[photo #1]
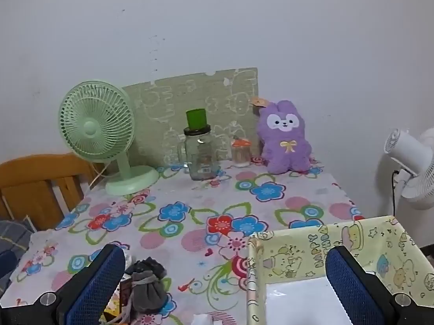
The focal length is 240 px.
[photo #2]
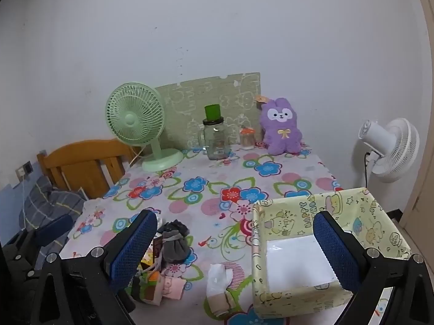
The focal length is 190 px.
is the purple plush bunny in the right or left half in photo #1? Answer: Right.
